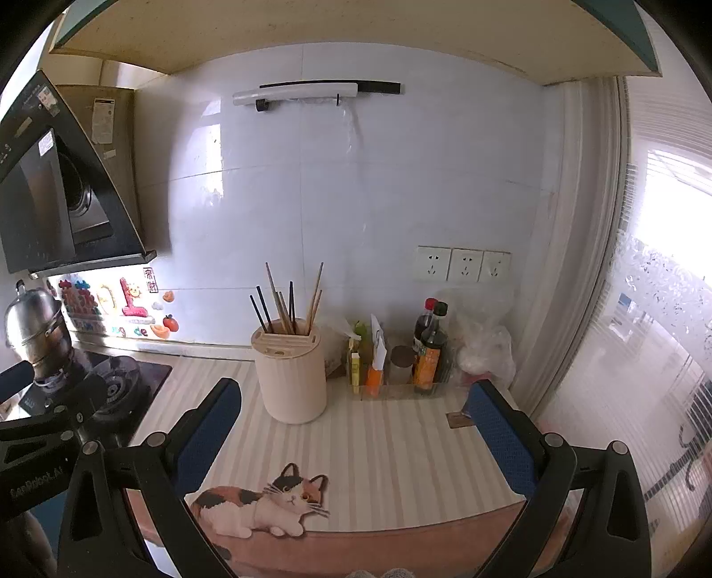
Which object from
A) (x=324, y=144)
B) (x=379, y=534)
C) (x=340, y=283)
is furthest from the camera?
(x=340, y=283)

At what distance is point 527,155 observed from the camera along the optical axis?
491mm

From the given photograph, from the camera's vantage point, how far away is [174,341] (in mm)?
633

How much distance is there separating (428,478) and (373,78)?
2.553 ft

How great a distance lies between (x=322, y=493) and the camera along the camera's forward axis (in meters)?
0.39

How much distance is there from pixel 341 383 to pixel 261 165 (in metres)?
0.52

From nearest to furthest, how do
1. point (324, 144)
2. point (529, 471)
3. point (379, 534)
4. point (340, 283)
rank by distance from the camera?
1. point (529, 471)
2. point (379, 534)
3. point (324, 144)
4. point (340, 283)

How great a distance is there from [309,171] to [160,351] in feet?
2.15

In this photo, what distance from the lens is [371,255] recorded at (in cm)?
58.2

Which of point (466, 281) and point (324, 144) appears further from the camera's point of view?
point (466, 281)

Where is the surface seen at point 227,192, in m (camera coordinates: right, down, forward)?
(-0.292, -0.223, 0.483)

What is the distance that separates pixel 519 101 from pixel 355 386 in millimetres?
760

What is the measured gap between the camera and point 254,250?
21.62 inches

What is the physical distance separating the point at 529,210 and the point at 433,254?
10.80 inches

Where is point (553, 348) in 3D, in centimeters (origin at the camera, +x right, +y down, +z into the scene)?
(47.6, 12.5, 58.3)

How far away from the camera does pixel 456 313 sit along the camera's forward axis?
64.9 centimetres

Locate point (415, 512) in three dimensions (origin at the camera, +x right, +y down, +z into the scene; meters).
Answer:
(0.083, 0.378, 0.377)

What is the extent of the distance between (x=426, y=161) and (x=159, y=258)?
651mm

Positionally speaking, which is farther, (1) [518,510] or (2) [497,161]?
(2) [497,161]

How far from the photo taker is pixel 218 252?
1.773 feet

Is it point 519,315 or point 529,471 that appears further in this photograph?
point 519,315

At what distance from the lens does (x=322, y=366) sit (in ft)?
1.72

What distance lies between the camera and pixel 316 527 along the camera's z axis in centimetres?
33.2
